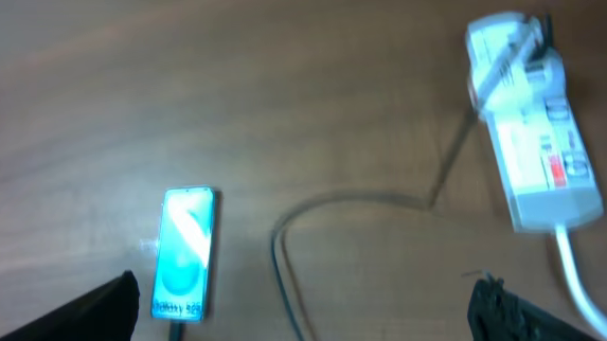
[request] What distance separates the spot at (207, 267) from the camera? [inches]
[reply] 15.1 in
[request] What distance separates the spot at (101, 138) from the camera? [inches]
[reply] 19.7 in
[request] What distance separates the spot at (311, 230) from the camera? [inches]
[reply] 14.4 in
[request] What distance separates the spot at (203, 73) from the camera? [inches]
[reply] 18.8 in
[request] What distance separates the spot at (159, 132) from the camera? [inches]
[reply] 18.5 in
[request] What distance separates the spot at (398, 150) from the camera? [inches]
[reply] 14.3 in
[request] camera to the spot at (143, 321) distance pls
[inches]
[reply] 15.4 in
